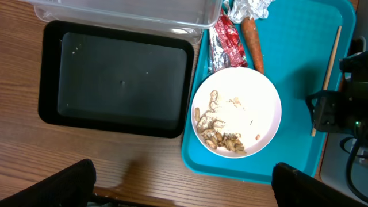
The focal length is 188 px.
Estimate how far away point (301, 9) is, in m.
0.386
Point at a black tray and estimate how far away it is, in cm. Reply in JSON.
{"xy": [121, 77], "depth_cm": 37.7}
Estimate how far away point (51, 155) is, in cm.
38.4
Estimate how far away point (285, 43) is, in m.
0.390
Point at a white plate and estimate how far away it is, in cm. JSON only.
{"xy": [259, 109], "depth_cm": 39.4}
